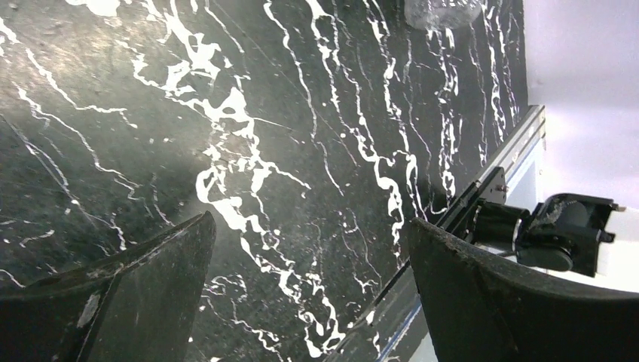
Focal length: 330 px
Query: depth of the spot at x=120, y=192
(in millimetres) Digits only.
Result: 173
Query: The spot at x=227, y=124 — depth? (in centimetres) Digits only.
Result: 20.7
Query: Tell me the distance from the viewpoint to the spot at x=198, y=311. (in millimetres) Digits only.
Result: 212
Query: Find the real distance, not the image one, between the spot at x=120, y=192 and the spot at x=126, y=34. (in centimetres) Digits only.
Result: 8.2
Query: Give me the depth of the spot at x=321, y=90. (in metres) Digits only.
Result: 0.252
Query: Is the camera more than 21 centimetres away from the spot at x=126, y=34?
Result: No.
